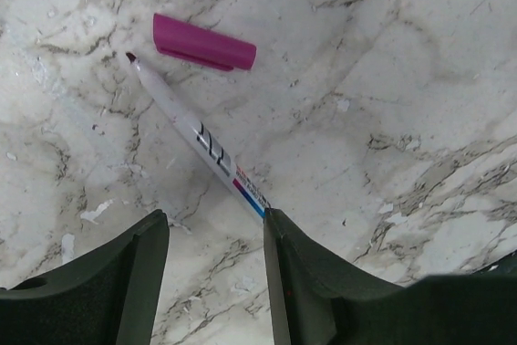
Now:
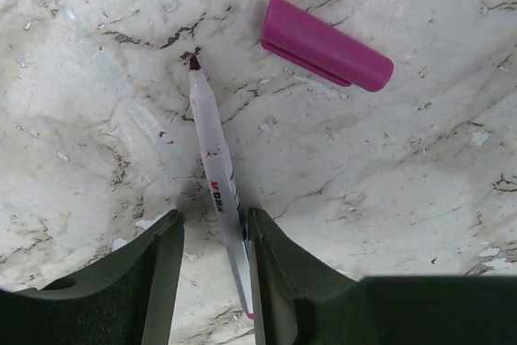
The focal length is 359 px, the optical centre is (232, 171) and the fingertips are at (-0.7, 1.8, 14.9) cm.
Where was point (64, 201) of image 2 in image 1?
[14, 200]
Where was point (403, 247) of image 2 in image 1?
[315, 212]
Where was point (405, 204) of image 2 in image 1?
[305, 170]
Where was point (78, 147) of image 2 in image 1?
[25, 146]
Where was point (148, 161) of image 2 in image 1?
[85, 152]
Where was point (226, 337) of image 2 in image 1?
[181, 334]
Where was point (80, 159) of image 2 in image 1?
[27, 157]
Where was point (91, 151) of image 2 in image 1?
[36, 148]
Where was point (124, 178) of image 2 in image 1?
[66, 171]
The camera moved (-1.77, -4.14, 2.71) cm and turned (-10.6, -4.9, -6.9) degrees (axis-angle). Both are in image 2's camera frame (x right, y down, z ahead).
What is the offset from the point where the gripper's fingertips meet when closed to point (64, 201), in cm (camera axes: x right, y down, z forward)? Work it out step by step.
Same point in image 1: (14, 200)
Lens distortion: small
With the camera's turn undone = (14, 200) rotated by (10.6, 4.9, 6.9) degrees = (55, 110)
Disparity in y = 110 - 201 = -91 px
Pixels from centre = 110 - 171 = -61 px
Depth = (focal length · move down - pixels from centre · move ahead) / disparity = (359 · (-4.14) - (-61) · 2.71) / (-91) = (-1486.26 - (-165.31)) / (-91) = -1320.95 / (-91) = 14.5 cm
Right of the camera = (x - centre x) · depth / focal length = (64 - 232) · 14.5 / 359 = -6.8 cm
Down from the camera = (y - centre y) · depth / focal length = (201 - 171) · 14.5 / 359 = 1.2 cm
From the fingertips = (right, down, depth) - fingertips = (-6.8, 1.2, 14.5) - (-0.7, 1.8, 14.9) = (-6.1, -0.6, -0.4) cm
Would the fingertips close on that exact spot? no
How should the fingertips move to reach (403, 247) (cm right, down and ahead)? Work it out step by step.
Same point in image 1: (315, 212)
Lens distortion: small
With the camera's turn undone = (315, 212) rotated by (10.6, 4.9, 6.9) degrees = (346, 157)
Disparity in y = 157 - 247 = -90 px
Pixels from centre = 157 - 171 = -14 px
Depth = (focal length · move down - pixels from centre · move ahead) / disparity = (359 · (-4.14) - (-14) · 2.71) / (-90) = (-1486.26 - (-37.94)) / (-90) = -1448.32 / (-90) = 16.1 cm
Right of the camera = (x - centre x) · depth / focal length = (403 - 232) · 16.1 / 359 = 7.7 cm
Down from the camera = (y - centre y) · depth / focal length = (247 - 171) · 16.1 / 359 = 3.4 cm
From the fingertips = (right, down, depth) - fingertips = (7.7, 3.4, 16.1) - (-0.7, 1.8, 14.9) = (8.4, 1.6, 1.2) cm
Would the fingertips close on that exact spot? no
